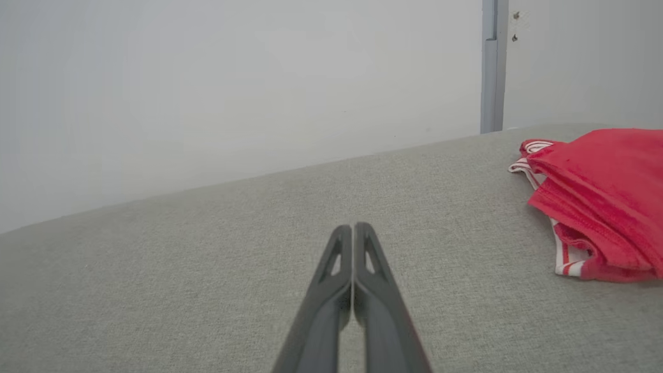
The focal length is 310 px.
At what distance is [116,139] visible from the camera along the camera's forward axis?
0.601 metres

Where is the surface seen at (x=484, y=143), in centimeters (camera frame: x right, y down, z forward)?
(20.4, -5.7, 40.8)

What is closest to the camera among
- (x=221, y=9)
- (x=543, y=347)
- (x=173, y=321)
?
(x=543, y=347)

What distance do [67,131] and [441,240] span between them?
26.80 inches

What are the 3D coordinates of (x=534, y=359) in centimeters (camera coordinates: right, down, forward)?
(11.8, 10.1, 17.7)

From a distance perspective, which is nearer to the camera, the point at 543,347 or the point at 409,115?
the point at 543,347

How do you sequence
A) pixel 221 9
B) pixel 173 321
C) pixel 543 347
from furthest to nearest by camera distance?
pixel 221 9
pixel 173 321
pixel 543 347

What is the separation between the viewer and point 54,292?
327 millimetres

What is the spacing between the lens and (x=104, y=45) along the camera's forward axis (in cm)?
51.6

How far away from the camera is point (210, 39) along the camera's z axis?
52.3cm

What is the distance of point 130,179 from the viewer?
64.6cm

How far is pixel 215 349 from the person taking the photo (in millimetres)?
231

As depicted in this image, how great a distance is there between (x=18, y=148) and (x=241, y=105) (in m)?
0.438

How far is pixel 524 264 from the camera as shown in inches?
8.93

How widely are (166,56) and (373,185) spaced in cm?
42.6

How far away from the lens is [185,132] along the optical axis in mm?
603

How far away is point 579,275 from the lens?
0.204 meters

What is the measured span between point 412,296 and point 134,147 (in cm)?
59.9

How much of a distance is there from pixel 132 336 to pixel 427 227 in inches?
10.19

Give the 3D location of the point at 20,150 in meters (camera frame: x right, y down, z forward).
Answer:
(-0.592, -0.068, 0.603)

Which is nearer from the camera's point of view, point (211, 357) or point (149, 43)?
point (211, 357)

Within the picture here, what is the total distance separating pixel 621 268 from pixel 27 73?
2.693 ft

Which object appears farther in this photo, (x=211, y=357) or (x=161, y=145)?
(x=161, y=145)
